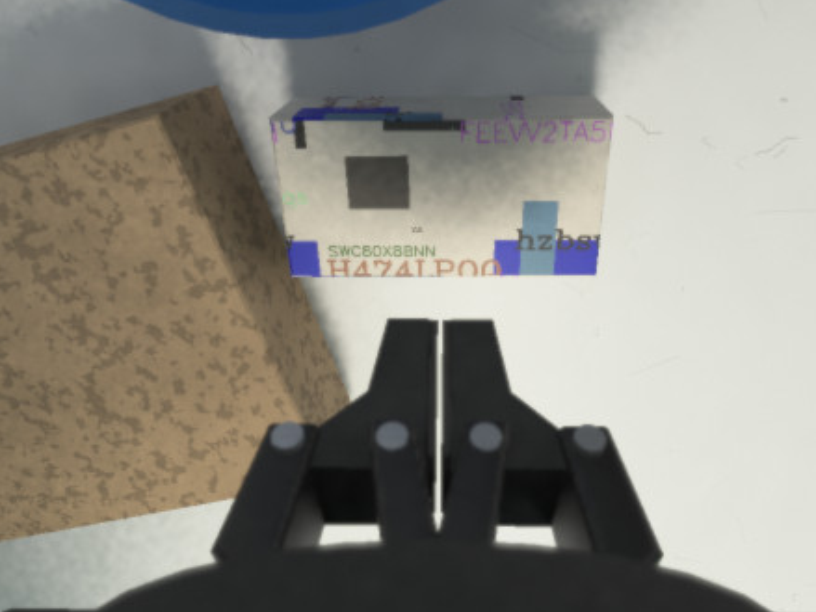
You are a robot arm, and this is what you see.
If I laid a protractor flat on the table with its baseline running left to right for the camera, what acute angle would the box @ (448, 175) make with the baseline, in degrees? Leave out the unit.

2

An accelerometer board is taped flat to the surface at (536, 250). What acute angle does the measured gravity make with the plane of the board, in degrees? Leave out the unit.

90

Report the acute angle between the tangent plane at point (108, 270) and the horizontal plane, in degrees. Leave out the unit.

0

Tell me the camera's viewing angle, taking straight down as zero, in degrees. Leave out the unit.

31

